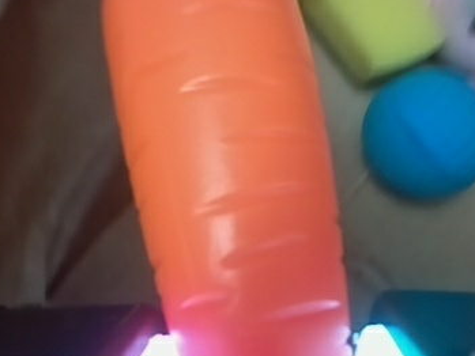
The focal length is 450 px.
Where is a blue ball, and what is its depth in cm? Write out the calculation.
Position in the image: (429, 129)
Edge pixels: (392, 81), (464, 190)
Size in the image = √((464 - 392)² + (190 - 81)²) = 131 px
True size ≈ 4.0 cm
Depth = focal length × true size / size in the image = 450 × 4.0 / 131 = 13.7 cm
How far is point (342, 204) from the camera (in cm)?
16.4
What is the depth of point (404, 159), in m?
0.13
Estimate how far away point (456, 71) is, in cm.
14.6
